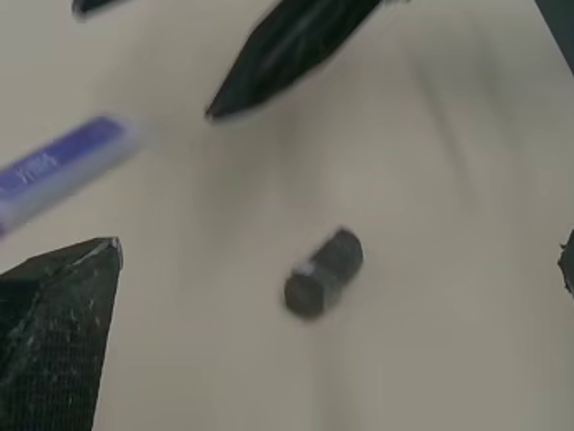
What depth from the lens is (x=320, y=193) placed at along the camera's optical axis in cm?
29.0

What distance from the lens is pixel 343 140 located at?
12.62 inches

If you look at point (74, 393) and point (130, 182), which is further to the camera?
point (130, 182)

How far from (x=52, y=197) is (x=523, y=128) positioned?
0.763 ft

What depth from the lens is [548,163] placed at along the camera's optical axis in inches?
12.46

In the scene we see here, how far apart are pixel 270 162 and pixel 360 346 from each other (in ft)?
0.35

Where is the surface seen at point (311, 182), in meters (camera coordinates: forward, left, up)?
(0.295, -0.011, 0.015)

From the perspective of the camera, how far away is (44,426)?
0.07 meters

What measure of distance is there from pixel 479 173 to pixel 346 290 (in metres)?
0.10

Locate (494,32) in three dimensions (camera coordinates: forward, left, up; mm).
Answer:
(423, -135, 119)

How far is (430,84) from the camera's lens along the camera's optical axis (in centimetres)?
37.1

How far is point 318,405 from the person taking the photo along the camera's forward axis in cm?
21.5

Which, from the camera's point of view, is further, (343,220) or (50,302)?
(343,220)

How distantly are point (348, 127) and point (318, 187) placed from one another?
0.169 ft

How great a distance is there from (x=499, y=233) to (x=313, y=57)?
122 mm

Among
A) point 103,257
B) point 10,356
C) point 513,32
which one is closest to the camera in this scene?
point 10,356

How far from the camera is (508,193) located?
299mm

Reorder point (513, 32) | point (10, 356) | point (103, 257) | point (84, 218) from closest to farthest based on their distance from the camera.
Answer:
1. point (10, 356)
2. point (103, 257)
3. point (84, 218)
4. point (513, 32)

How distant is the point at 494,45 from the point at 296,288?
0.824ft

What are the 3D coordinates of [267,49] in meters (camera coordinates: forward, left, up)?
(0.192, 0.006, 0.049)

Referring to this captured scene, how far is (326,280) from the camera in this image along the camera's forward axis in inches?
9.45

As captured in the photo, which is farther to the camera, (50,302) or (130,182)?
(130,182)

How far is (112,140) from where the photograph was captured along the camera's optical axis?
308 millimetres
